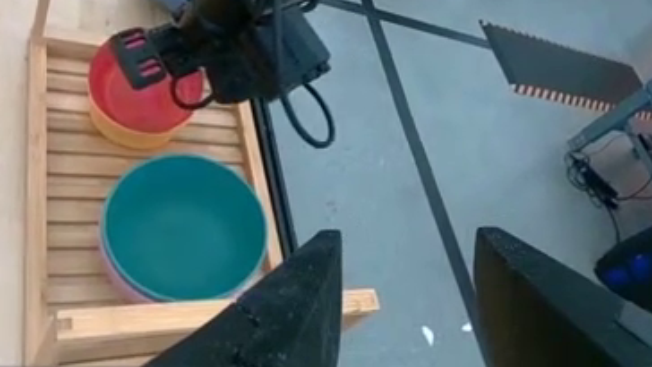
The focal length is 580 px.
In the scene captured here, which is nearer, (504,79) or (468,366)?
(468,366)

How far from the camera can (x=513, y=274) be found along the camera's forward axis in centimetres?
8.5

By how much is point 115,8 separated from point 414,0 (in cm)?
229.6

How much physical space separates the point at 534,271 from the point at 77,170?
59.4 cm

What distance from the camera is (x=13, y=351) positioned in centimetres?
50.1

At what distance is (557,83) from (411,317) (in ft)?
6.265

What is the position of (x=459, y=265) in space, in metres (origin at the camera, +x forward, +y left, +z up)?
(2.031, -0.473, -0.288)

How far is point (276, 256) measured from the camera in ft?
2.154

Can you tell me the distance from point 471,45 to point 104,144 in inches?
99.25

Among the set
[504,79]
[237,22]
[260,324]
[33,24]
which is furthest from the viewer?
[504,79]

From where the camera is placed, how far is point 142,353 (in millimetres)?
521

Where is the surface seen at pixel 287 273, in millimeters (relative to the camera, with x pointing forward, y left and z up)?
(85, 5, -13)

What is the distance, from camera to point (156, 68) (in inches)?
21.39

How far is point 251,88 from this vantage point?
530 mm

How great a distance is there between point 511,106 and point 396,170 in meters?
0.961

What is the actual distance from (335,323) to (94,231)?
537 millimetres

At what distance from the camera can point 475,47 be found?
2.871 m

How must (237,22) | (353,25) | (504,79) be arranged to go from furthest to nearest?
(504,79) > (353,25) > (237,22)

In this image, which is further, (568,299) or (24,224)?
(24,224)

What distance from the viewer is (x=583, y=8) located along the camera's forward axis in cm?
388.7

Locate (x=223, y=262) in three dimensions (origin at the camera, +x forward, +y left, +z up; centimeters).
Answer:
(57.6, 10.0, -7.7)

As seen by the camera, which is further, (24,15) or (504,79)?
(504,79)

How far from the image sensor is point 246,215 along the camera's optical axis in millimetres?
584
